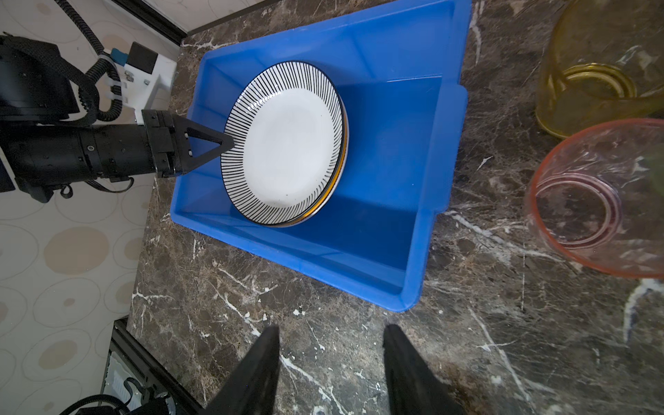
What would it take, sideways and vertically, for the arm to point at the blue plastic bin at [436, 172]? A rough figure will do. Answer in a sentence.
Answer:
Jog 0.08 metres right and 0.03 metres up.
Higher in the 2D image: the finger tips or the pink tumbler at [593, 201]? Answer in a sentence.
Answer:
The pink tumbler at [593, 201] is higher in the 2D image.
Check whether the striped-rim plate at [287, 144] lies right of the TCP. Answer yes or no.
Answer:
No.
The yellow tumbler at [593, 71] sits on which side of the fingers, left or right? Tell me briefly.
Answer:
Right, judging by the image.
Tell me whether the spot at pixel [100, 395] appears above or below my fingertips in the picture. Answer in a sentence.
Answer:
The spot at pixel [100, 395] appears below the fingertips in the picture.
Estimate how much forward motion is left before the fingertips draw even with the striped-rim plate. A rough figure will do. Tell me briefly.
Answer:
About 0.29 metres along the axis.
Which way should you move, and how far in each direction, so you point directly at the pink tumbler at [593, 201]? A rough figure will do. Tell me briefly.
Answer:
0.23 metres right and 0.00 metres up, then it's aligned.
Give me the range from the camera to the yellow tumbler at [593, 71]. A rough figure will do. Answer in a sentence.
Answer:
I'd estimate 0.21 metres.
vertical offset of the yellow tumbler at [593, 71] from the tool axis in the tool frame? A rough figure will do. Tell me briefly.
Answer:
Just 0.09 metres up.
